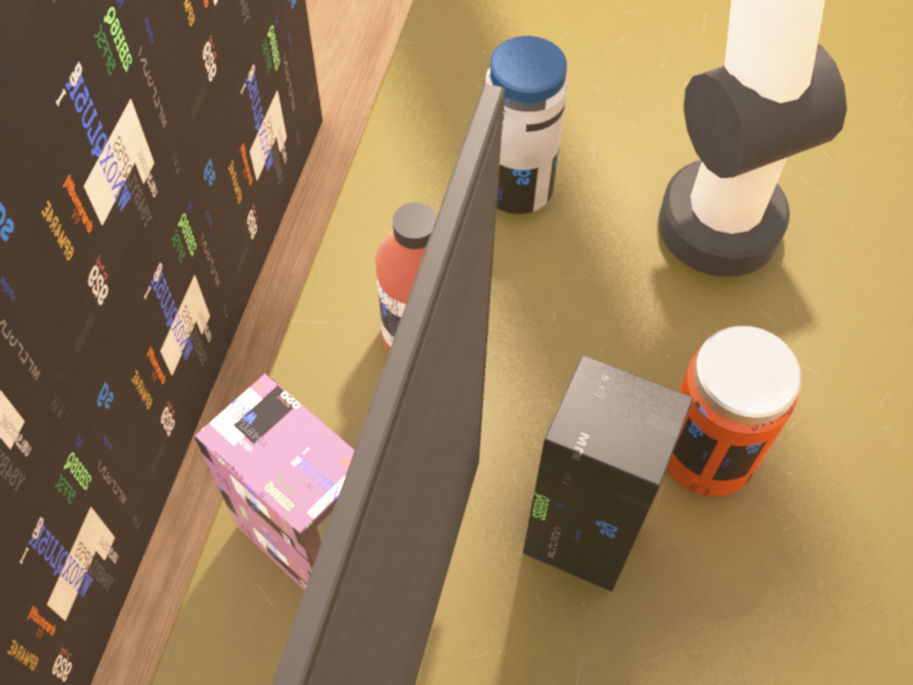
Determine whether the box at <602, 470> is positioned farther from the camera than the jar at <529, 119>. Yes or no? no
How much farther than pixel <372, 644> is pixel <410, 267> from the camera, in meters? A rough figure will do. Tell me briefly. Pixel <410, 267> is 0.34m farther back.
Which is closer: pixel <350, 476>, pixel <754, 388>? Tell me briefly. I'd say pixel <350, 476>.
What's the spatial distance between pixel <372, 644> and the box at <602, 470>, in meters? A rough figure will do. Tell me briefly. The distance is about 0.23m.
